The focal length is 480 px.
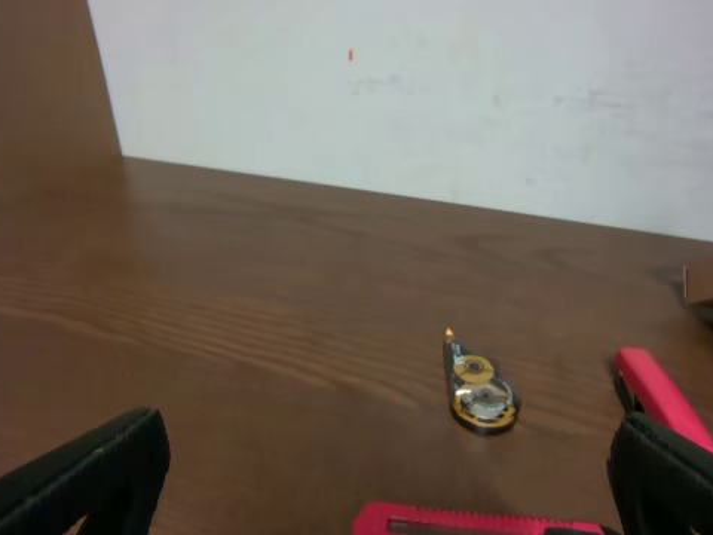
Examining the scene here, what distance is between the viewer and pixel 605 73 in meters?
0.492

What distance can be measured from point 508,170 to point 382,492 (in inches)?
16.64

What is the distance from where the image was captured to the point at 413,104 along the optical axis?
56.9 centimetres

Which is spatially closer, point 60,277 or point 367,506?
point 367,506

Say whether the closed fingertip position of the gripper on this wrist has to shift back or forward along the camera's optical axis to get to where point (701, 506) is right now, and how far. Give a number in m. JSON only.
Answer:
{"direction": "back", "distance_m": 0.027}

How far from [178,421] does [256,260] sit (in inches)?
7.94

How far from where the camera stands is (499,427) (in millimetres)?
303

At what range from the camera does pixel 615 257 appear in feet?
1.654

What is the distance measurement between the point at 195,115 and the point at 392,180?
284mm

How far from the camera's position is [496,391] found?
320mm

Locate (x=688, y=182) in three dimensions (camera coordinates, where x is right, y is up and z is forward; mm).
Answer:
(373, 96, 516)

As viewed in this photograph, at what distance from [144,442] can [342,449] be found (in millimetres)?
217

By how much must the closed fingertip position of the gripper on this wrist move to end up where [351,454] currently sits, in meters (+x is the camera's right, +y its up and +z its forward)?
(-0.008, -0.079, 0.198)

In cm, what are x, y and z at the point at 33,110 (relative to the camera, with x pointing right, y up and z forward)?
(-38.2, 18.6, 59.2)

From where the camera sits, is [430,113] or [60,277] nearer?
[60,277]

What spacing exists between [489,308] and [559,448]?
0.486ft

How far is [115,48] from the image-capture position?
653 millimetres

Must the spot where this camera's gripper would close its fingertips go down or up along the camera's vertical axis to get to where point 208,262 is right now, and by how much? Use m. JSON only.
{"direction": "up", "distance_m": 0.039}

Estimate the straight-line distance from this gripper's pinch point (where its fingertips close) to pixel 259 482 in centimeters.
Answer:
21.1

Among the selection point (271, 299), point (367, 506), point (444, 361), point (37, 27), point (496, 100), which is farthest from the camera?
point (37, 27)

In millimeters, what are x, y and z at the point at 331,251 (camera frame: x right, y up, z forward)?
(-24, 16, 502)

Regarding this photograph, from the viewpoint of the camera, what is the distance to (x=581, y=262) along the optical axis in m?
0.493

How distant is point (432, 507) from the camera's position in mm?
263

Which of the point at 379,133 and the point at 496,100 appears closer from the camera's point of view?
the point at 496,100

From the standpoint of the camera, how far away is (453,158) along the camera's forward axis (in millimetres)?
586

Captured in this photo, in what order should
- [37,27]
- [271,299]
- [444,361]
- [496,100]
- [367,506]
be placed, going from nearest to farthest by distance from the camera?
1. [367,506]
2. [444,361]
3. [271,299]
4. [496,100]
5. [37,27]

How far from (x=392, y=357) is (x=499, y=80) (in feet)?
1.134
